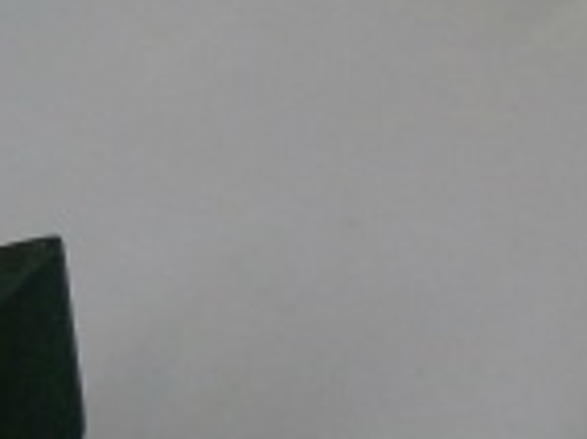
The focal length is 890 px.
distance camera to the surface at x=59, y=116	0.238 m
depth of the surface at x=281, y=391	0.181 m
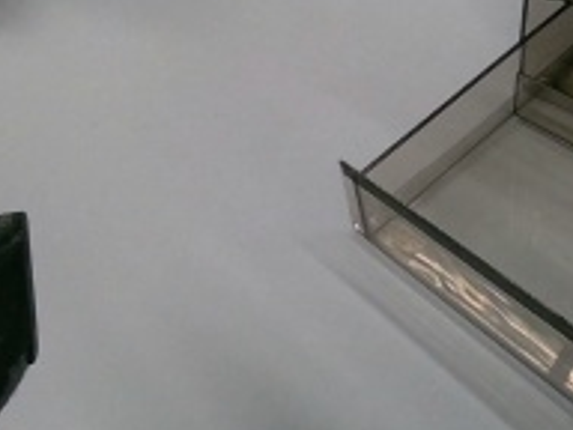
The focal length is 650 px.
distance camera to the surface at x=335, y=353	0.172 m
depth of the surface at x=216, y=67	0.255 m
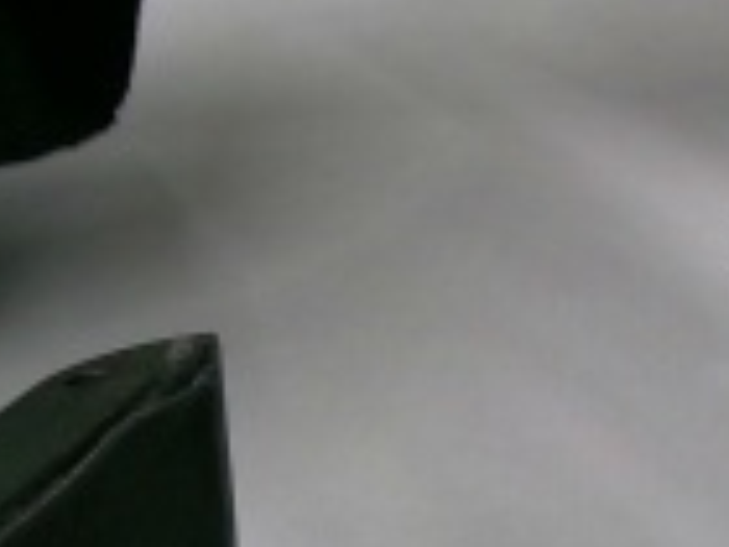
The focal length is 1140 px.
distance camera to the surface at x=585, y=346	0.204 m
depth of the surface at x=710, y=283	0.202 m
